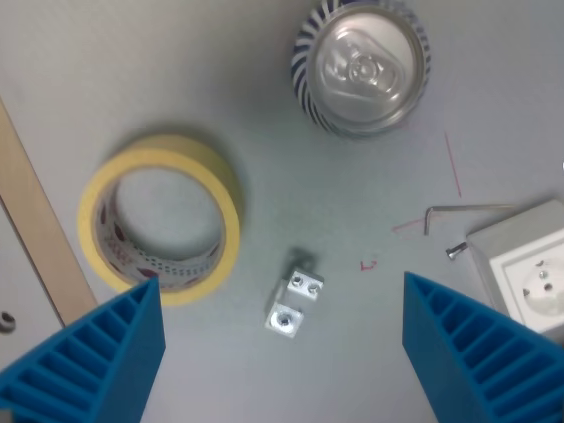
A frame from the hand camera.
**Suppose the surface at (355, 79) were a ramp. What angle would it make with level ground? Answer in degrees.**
4 deg.

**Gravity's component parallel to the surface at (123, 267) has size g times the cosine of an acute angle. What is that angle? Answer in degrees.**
2 deg.

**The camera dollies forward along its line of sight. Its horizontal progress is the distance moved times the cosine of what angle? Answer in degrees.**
73 deg.

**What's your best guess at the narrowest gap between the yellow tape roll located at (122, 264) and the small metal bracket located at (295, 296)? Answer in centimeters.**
4.1 centimetres.

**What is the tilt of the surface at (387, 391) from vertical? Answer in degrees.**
90 deg.

